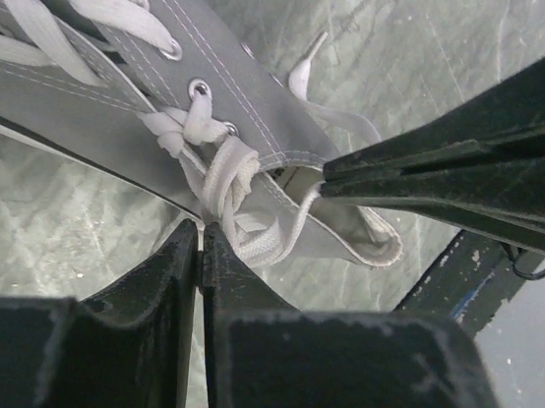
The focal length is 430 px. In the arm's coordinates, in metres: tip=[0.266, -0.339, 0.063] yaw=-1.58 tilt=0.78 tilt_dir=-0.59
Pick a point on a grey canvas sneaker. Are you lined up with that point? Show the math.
Grey canvas sneaker: pixel (55, 35)
Going straight down, the gripper lands at: (166, 201)
Offset right in the picture ≈ -0.044 m
Offset up in the picture ≈ 0.063 m
Picture right, in the arm's axes = (cos(yaw), sin(yaw)) = (cos(-1.58), sin(-1.58)) = (-0.009, -1.000)
Picture up, in the arm's axes = (-sin(yaw), cos(yaw)) = (1.000, -0.009)
Move = offset right × picture right + offset up × picture up = -0.044 × (-0.009, -1.000) + 0.063 × (1.000, -0.009) = (0.063, 0.043) m
Goal = tip + move = (0.266, -0.339) + (0.063, 0.043) = (0.329, -0.296) m
Distance to move = √(0.063² + 0.043²) = 0.076 m
Lined up (within 0.02 m)? 0.076 ≥ 0.02, so no
